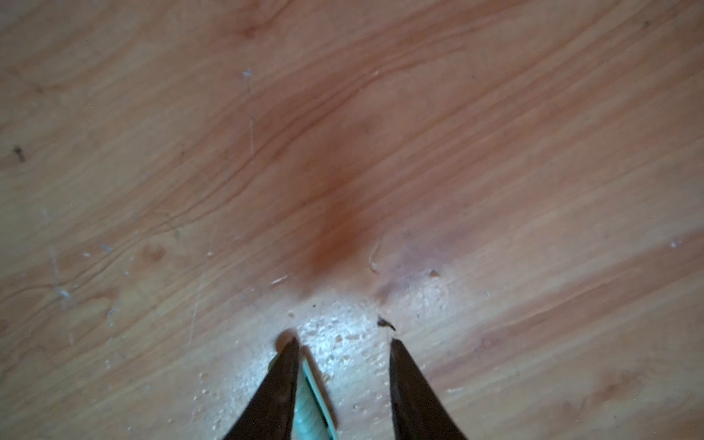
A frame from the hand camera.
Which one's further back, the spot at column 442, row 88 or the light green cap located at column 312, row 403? the light green cap located at column 312, row 403
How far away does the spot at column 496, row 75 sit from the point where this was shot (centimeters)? 9.7 cm
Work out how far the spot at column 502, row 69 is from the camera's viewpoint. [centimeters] 9.7 cm
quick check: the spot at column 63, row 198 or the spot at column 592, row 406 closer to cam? the spot at column 63, row 198
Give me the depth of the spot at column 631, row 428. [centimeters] 13.0 cm
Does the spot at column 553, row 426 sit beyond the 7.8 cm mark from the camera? yes
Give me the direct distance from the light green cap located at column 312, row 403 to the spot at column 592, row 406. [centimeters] 14.5 cm
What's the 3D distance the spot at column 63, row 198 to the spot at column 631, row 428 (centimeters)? 29.5 cm
